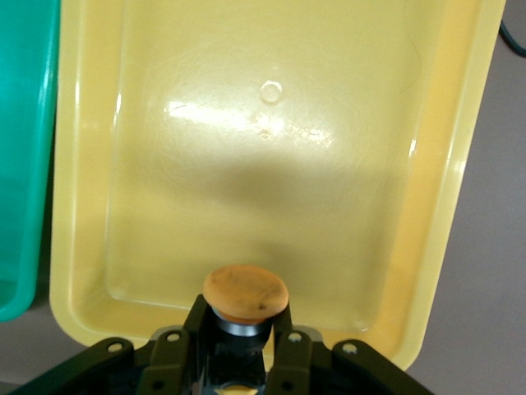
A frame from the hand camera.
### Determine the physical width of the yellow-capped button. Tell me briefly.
That'd be about 3.8 centimetres.

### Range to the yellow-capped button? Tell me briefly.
Depth: 13.7 centimetres.

